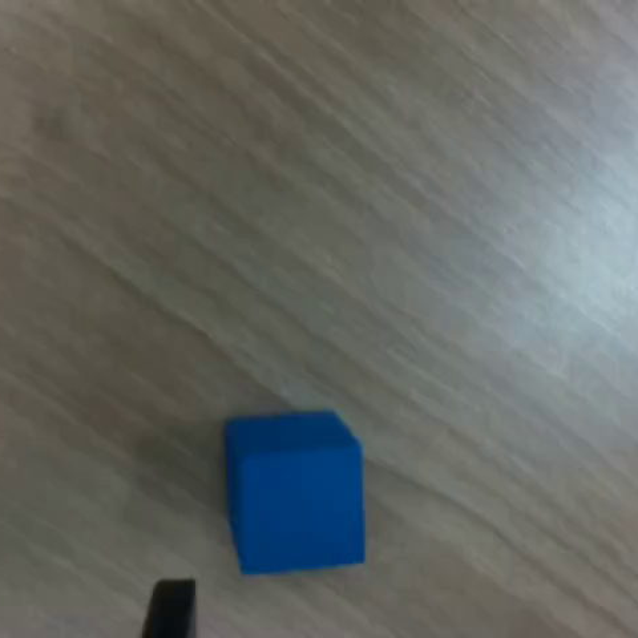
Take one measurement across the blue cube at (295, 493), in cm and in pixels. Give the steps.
True span ≈ 3.4 cm
Edges: (290, 413), (301, 569)
Span in pixels = √((301 − 290)² + (569 − 413)²) = 156 px
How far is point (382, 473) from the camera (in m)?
0.191
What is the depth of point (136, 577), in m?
0.187
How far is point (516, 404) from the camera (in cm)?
19.3
